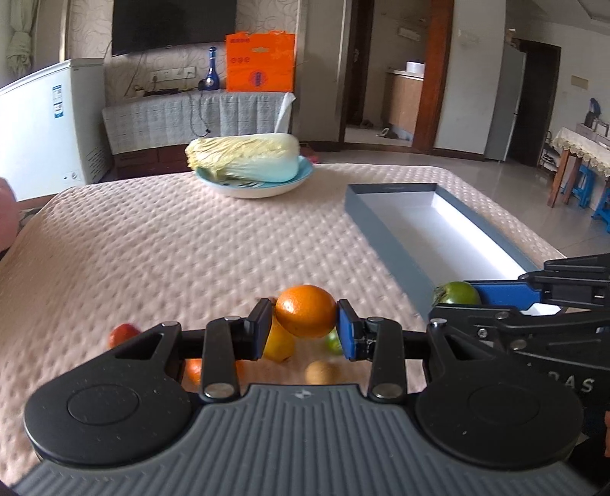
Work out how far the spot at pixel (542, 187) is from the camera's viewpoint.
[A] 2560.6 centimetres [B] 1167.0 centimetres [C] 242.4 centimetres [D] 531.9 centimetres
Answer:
[C] 242.4 centimetres
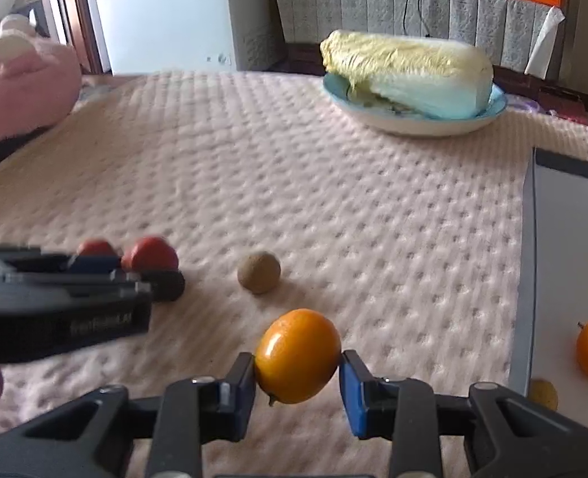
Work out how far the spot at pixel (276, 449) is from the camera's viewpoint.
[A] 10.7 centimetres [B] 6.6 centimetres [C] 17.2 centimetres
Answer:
[C] 17.2 centimetres
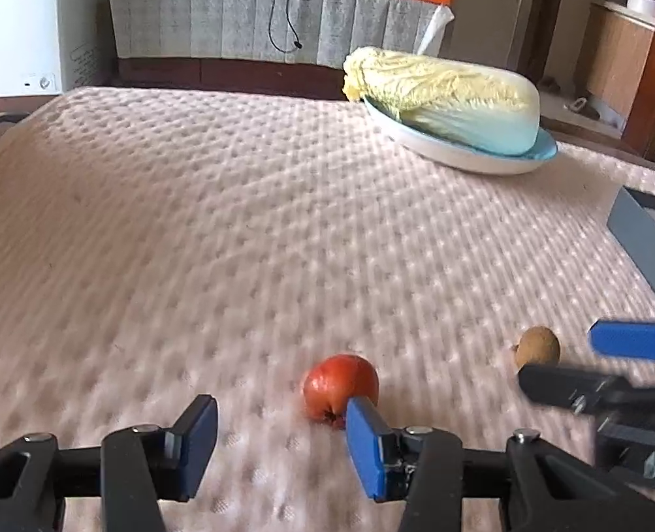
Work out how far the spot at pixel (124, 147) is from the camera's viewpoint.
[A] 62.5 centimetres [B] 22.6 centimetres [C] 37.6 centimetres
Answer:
[C] 37.6 centimetres
